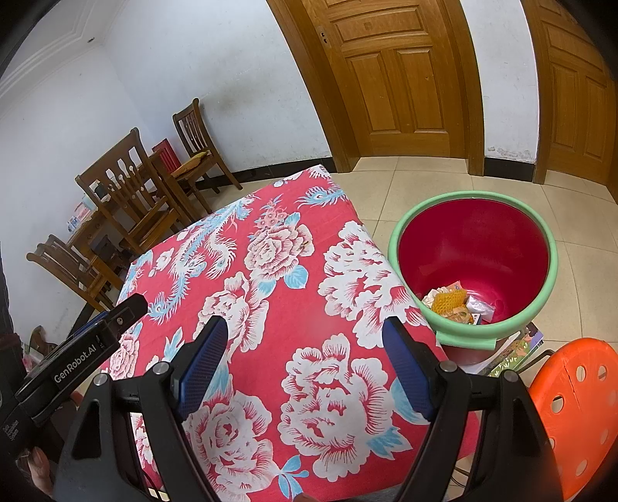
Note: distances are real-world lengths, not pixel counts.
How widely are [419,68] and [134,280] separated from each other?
5.340 ft

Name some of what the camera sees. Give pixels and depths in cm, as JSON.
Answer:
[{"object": "bin", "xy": [479, 257], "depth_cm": 37.5}, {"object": "trash", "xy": [458, 305], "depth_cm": 38.1}]

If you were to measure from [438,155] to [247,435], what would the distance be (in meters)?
1.683

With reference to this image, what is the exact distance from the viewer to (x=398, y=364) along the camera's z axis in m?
0.094

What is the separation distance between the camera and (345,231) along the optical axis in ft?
1.067

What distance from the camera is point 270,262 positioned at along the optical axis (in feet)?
1.107

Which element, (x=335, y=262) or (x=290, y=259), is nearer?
(x=335, y=262)

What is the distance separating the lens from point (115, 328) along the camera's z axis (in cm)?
11.6

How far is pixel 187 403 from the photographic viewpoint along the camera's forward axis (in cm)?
6.6

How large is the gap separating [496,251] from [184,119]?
2.234 m

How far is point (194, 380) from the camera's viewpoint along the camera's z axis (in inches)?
2.97

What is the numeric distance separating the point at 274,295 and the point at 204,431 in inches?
7.50

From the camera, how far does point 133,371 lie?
10.94 inches

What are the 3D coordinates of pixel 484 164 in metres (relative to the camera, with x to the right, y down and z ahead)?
(1.009, -0.522, 0.997)

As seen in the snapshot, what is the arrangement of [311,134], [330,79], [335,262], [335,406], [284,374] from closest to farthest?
[335,406] < [284,374] < [335,262] < [330,79] < [311,134]

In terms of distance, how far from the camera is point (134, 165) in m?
0.920

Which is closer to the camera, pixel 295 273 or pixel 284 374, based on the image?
pixel 284 374

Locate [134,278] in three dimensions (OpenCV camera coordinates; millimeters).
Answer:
(-436, 56, 483)
